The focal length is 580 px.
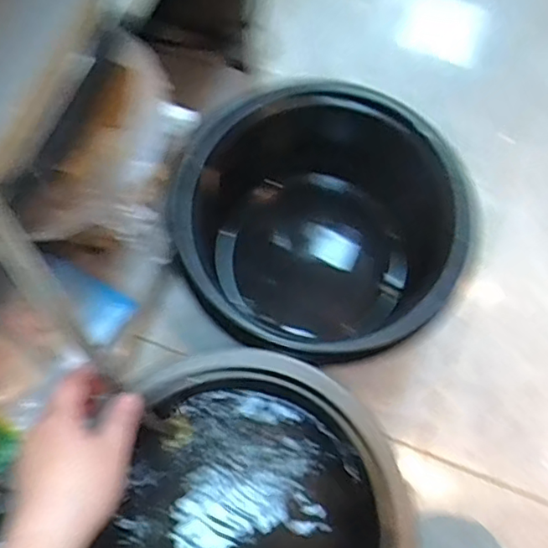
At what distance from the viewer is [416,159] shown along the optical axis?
0.69 meters

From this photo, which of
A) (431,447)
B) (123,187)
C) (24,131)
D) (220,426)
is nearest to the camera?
(24,131)

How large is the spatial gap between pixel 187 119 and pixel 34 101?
0.781ft

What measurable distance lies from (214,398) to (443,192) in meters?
0.34

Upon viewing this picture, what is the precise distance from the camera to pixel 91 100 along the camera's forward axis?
1.724 feet

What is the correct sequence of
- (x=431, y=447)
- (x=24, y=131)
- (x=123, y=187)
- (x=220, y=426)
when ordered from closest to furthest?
(x=24, y=131), (x=123, y=187), (x=220, y=426), (x=431, y=447)

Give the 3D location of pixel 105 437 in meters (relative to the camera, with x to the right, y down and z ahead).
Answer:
(-0.113, 0.110, 0.392)

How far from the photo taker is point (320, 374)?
0.57 m

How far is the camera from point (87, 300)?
64.8 centimetres

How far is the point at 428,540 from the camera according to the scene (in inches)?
27.12

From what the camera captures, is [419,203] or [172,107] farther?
[419,203]

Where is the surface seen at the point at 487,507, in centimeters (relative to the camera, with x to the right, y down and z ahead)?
(25.4, 27.8, 69.8)

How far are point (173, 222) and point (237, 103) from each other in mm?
174

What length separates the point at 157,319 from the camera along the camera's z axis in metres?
0.77

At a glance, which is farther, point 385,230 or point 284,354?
point 385,230

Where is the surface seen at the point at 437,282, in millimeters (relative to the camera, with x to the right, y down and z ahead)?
(188, 10, 671)

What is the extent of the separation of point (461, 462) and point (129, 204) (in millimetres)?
496

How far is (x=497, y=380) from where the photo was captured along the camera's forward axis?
0.75 meters

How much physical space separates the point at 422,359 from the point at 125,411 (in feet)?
1.46

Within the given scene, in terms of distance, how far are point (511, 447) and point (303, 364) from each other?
1.074 feet

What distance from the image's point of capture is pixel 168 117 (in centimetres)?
57.2

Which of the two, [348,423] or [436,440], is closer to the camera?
[348,423]

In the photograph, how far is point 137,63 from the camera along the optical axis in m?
0.54
